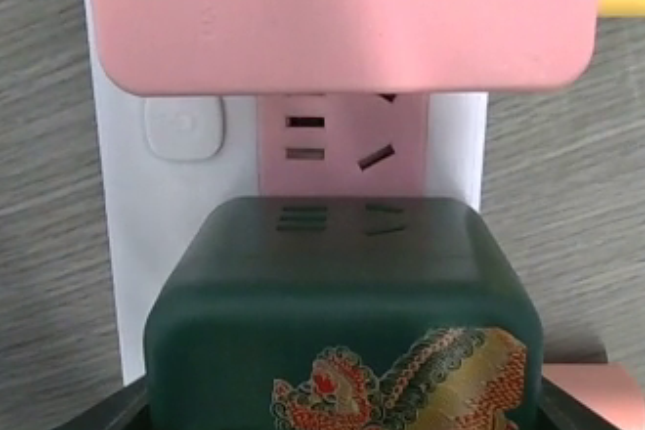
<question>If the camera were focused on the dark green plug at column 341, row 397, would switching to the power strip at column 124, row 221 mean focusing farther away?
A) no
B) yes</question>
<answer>B)</answer>
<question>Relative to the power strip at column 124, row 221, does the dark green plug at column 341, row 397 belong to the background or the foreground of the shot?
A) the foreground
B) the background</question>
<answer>A)</answer>
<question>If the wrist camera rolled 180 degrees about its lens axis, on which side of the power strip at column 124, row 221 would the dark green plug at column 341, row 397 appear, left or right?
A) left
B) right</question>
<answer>A)</answer>
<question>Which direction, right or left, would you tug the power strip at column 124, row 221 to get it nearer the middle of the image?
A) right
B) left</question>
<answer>A)</answer>
